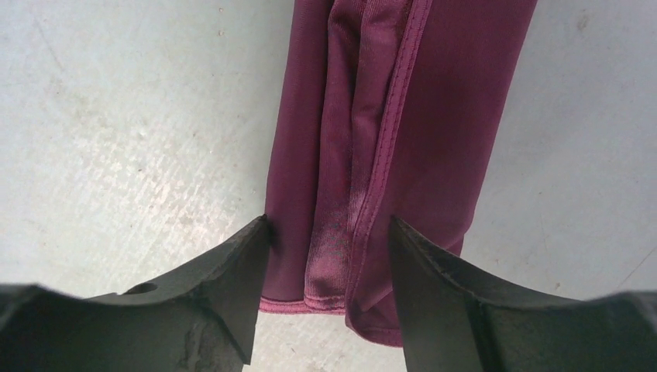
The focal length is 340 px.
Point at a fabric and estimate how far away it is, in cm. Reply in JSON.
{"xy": [402, 63], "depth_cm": 11.6}
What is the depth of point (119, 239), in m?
0.15
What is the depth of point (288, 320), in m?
0.17
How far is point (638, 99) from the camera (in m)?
0.15
